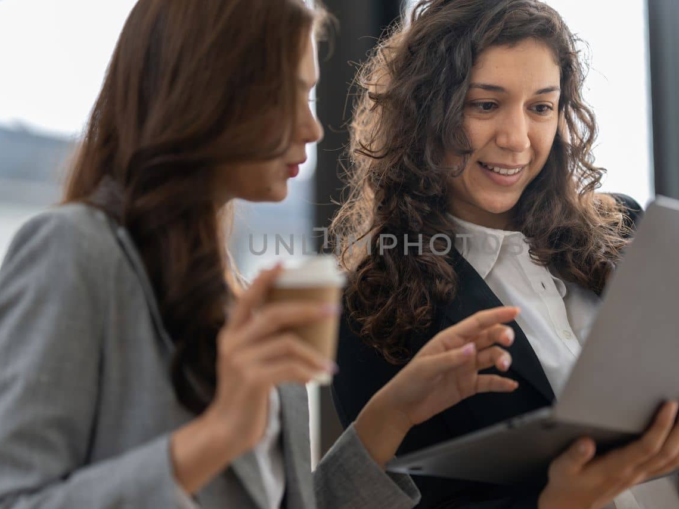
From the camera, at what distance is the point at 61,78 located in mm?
3683

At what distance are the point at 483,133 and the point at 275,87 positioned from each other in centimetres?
60

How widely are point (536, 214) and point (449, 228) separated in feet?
0.55

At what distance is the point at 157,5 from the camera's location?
3.65 ft

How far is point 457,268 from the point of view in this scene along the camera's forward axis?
1.58m

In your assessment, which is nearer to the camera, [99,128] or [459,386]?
[99,128]

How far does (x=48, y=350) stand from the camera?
3.12 feet

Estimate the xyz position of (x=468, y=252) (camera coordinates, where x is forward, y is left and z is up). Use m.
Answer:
(1.62, -0.22, 0.00)

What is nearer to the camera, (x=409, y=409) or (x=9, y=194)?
(x=409, y=409)

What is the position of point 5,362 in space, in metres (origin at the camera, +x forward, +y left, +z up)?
(0.97, 0.34, -0.11)

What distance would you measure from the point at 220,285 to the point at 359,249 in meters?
0.72

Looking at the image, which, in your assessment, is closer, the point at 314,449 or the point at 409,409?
the point at 409,409

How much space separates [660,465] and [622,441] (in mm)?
52

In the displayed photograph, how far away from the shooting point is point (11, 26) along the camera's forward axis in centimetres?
383

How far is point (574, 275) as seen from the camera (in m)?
1.58

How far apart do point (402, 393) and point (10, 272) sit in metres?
0.59

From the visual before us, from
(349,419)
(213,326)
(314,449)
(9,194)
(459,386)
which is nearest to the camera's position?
(213,326)

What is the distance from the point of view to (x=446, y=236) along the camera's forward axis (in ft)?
5.29

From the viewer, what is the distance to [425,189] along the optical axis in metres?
1.64

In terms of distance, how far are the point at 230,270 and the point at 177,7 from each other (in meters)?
0.37

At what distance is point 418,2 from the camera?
1774mm

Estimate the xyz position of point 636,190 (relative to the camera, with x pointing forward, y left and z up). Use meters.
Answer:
(2.54, -0.82, 0.18)

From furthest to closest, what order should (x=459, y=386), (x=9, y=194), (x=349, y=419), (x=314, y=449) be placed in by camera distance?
(x=9, y=194) → (x=314, y=449) → (x=349, y=419) → (x=459, y=386)
